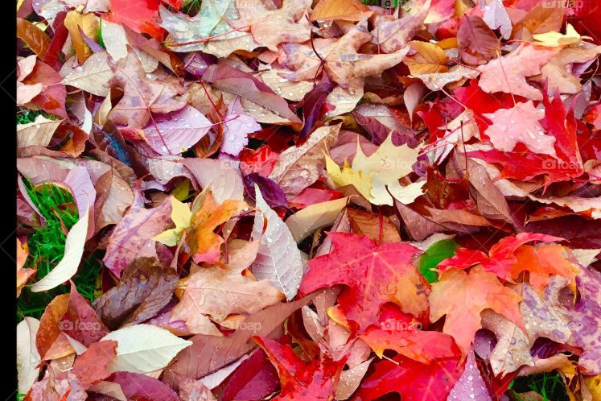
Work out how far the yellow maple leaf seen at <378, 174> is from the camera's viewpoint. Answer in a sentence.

I'd estimate 29 in.

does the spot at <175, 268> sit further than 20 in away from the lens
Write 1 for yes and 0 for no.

1

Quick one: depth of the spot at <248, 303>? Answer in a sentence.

I'd estimate 27 in.

